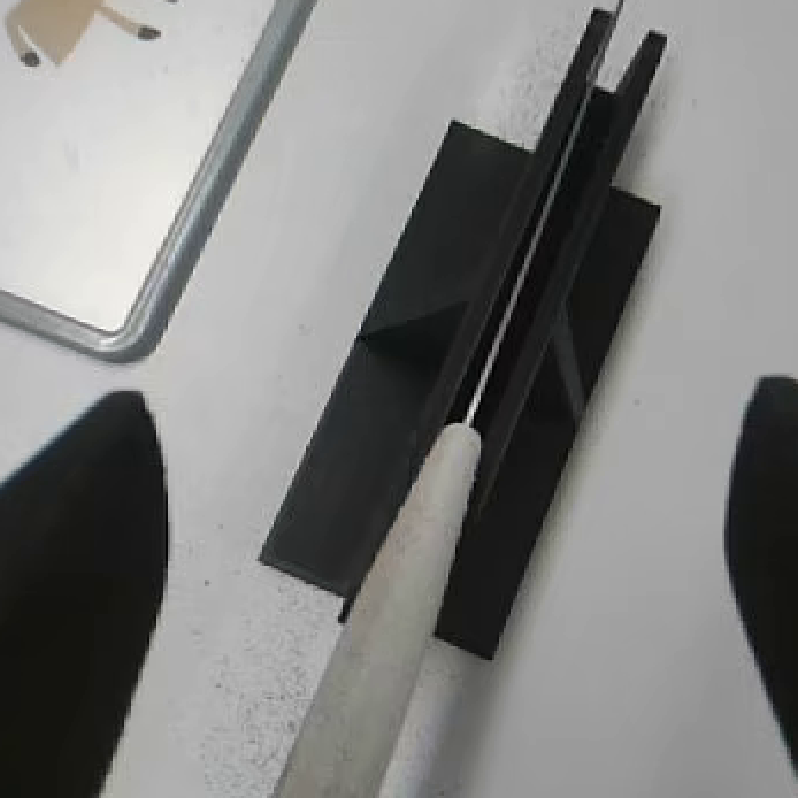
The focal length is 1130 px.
1. Does the TCP fall short of the handle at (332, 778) after 100 millimeters along its heading? Write 1 for yes and 0 for no.
0
2. How far is the handle displaced sideways from the gripper fingers? Answer in a sentence.
Compared with the fingertips, the handle sits off to the side by 22 millimeters left.
3. How far am I from the black stand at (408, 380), measured at the fingertips? Answer in a sentence.
From the end effector fingertips to the black stand it is 242 millimeters.
4. Would you say the end effector should go up or down, in its camera view, to point directly at the handle? Answer in a sentence.
Pointing the TCP at the handle means moving it in the image down.
